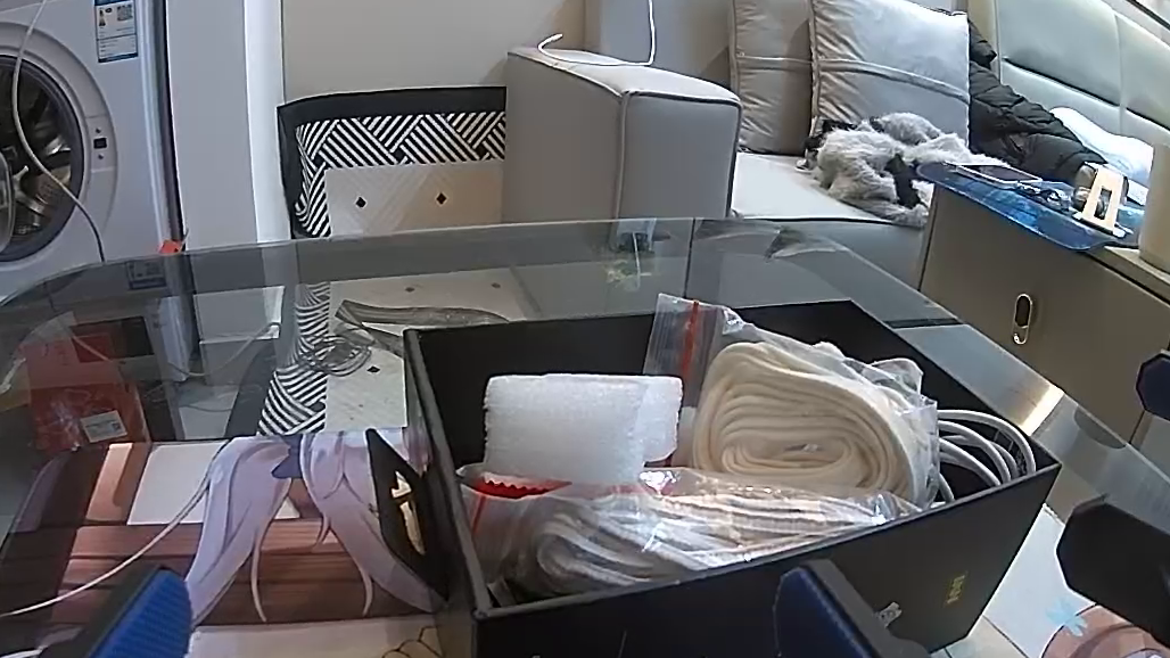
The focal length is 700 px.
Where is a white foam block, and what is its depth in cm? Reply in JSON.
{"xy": [570, 427], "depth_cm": 15.5}
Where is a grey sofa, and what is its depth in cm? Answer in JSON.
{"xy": [627, 120], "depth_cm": 86.7}
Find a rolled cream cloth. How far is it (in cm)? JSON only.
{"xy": [809, 427], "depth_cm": 18.3}
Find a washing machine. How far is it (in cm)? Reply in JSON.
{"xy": [35, 108], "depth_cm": 89.7}
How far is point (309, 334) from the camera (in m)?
0.419
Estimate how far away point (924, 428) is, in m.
0.161
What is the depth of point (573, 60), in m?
1.182
